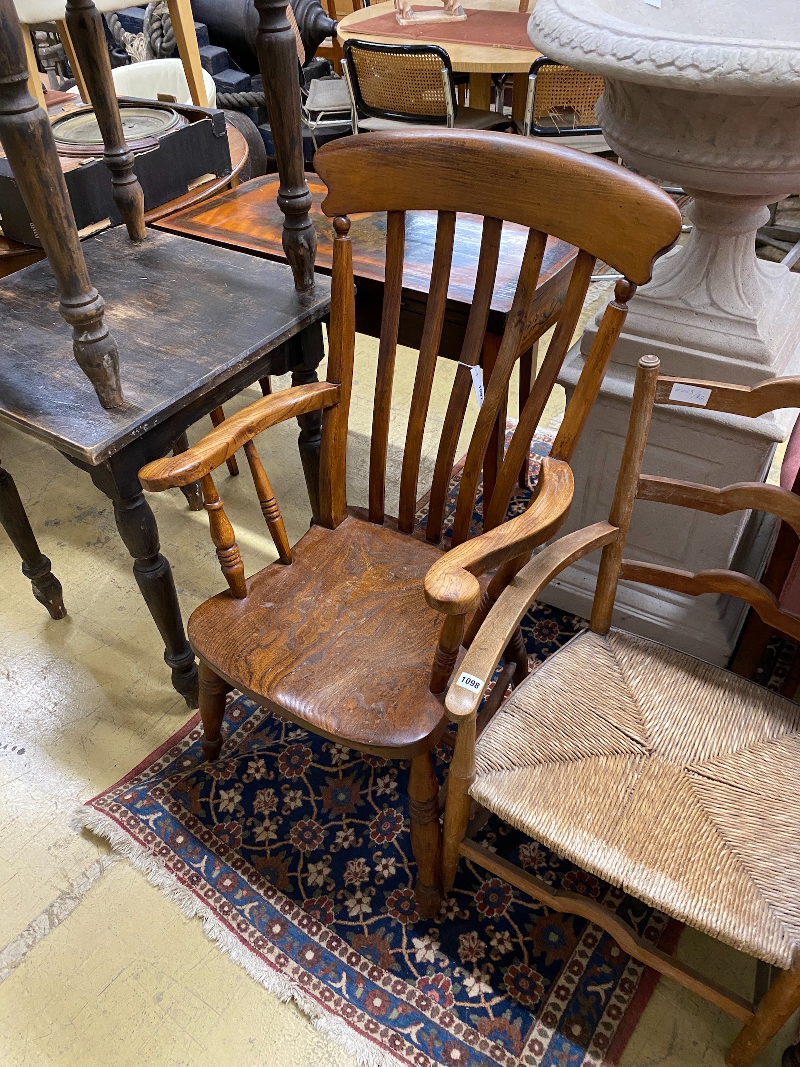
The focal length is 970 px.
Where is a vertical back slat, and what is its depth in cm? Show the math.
Pixel: (464, 374)
Edges: (429, 540), (496, 220)
Apparent size = √((496 - 429)² + (540 - 220)²) = 327 px
Actual size ≈ 51.7 cm
Depth = focal length · actual size / apparent size = 970 · 51.7 / 327 = 153.4 cm
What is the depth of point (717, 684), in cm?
146.7
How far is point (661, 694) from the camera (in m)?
1.46
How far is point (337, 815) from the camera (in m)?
1.76
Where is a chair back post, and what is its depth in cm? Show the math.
Pixel: (338, 378)
Edges: (332, 527), (345, 216)
Apparent size = √((345 - 332)² + (527 - 216)²) = 311 px
Actual size ≈ 52.2 cm
Depth = focal length · actual size / apparent size = 970 · 52.2 / 311 = 162.8 cm
